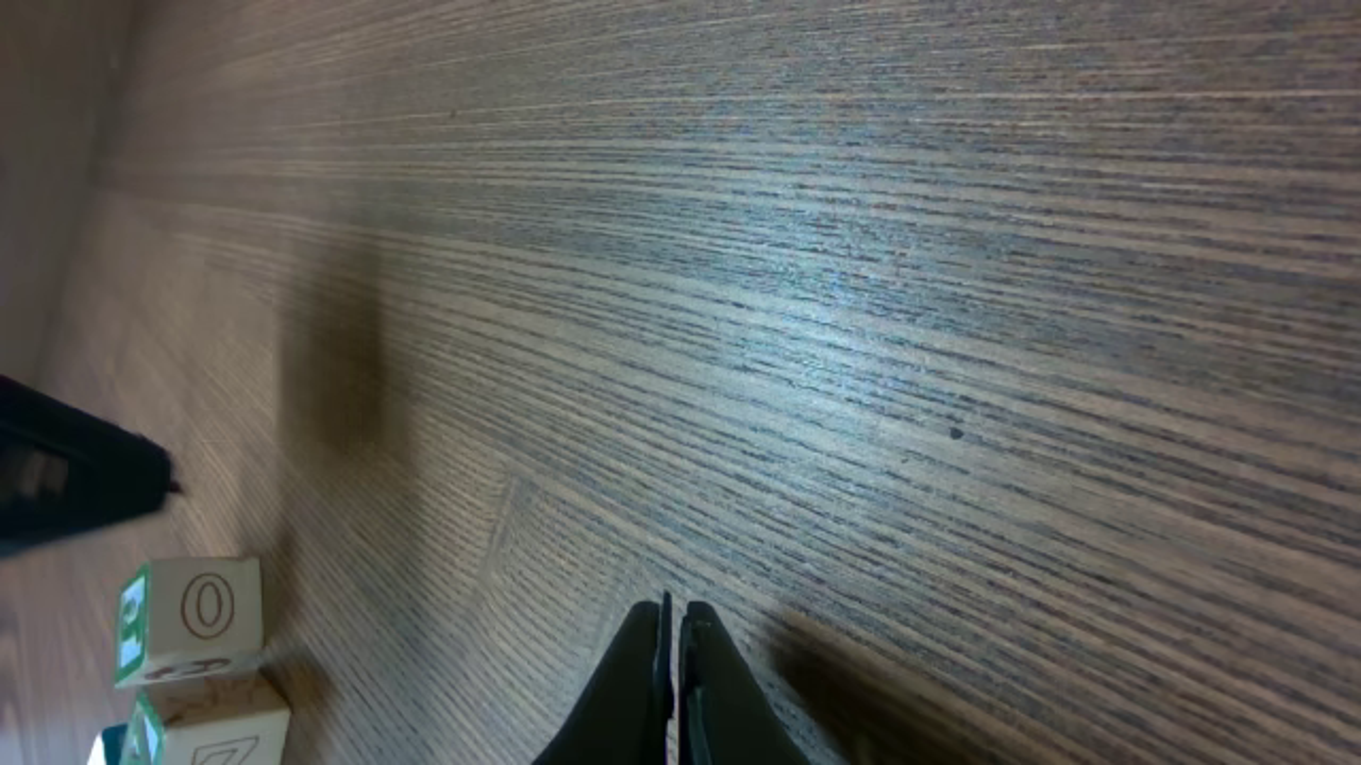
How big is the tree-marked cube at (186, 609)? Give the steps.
Real size ≈ 3.4 cm
Edge pixels: (184, 558), (190, 677)
Size in pixels = √((190 − 184)² + (677 − 558)²) = 119 px
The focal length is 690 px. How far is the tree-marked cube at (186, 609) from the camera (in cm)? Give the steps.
Distance = focal length × real size ÷ size in pixels = 690 × 3.4 ÷ 119 = 19.7 cm
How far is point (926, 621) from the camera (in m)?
0.09
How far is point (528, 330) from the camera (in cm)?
14.7
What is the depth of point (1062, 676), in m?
0.08
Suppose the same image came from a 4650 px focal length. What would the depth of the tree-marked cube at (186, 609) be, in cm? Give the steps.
Distance = focal length × real size ÷ size in pixels = 4650 × 3.4 ÷ 119 = 132.9 cm
